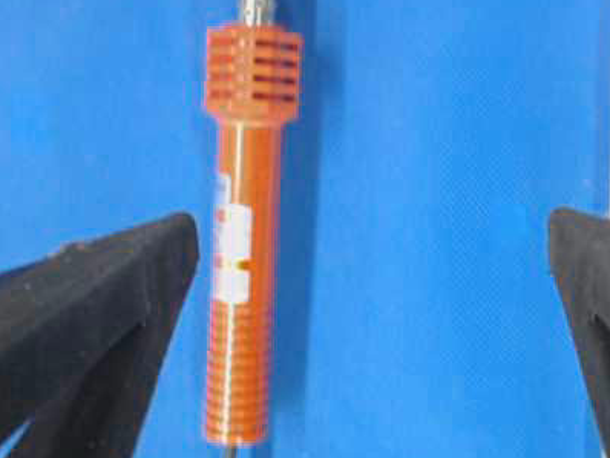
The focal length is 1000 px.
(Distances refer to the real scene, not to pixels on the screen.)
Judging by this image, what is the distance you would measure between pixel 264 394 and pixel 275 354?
1.5 centimetres

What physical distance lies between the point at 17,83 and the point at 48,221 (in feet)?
0.12

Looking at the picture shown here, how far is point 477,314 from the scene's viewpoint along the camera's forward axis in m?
0.27

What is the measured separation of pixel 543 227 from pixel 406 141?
4.4 centimetres

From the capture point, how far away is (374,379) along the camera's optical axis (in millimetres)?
273

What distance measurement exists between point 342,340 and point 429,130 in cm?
6.2

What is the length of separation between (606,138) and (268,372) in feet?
0.36

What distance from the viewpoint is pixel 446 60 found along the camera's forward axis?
265 millimetres

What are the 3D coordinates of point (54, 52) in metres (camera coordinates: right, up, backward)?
(-0.067, 0.047, -0.271)

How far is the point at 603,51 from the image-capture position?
26.3 cm

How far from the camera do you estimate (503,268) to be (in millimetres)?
269

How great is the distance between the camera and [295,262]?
27.2 cm

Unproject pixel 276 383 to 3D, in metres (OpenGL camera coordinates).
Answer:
(-0.008, -0.042, -0.275)

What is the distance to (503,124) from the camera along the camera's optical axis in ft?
0.87

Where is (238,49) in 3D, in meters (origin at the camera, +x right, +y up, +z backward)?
(-0.017, 0.045, -0.248)

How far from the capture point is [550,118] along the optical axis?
265 millimetres

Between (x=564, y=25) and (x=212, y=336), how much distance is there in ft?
0.41

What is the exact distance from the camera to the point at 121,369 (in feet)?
0.45
